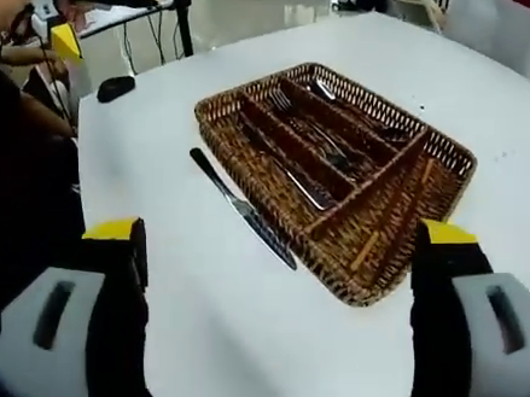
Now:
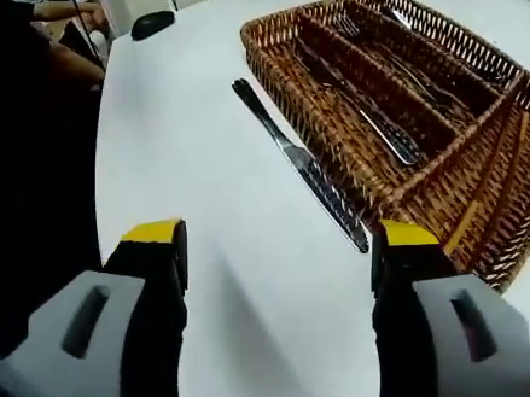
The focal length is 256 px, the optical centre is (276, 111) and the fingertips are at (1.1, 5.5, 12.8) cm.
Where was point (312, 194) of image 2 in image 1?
[255, 233]
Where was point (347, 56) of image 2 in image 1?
[276, 129]
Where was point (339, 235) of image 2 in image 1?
[276, 260]
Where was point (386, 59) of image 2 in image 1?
[311, 127]
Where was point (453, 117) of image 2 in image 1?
[359, 172]
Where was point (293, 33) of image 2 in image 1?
[236, 107]
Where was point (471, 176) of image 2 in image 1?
[375, 213]
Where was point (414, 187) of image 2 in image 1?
[322, 225]
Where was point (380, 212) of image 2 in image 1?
[298, 242]
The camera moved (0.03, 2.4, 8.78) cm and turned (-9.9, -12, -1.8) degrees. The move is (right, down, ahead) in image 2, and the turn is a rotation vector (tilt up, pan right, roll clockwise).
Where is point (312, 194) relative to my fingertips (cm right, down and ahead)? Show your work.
Match in image 1: (255, 233)
Lens distortion: too large to triangulate
Depth by eye: about 19.5 cm
Right of the camera: about 2.9 cm
Down from the camera: about 6.6 cm
From the fingertips = (right, down, depth) - fingertips = (2.9, 6.6, 19.5) - (1.1, 5.5, 12.8) = (1.8, 1.1, 6.7) cm
Between the fingers? no
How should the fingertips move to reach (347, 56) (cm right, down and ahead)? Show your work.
Match in image 1: (276, 129)
Lens distortion: too large to triangulate
Depth by eye: about 25.7 cm
Right of the camera: about 7.5 cm
Down from the camera: about -5.9 cm
From the fingertips = (right, down, depth) - fingertips = (7.5, -5.9, 25.7) - (1.1, 5.5, 12.8) = (6.4, -11.4, 12.9) cm
Between the fingers? no
